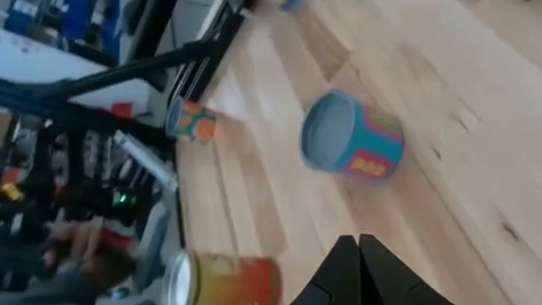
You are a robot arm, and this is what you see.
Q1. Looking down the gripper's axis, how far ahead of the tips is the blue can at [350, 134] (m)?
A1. Roughly 0.170 metres.

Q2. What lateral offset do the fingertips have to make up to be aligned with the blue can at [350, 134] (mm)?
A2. Right 15 millimetres.

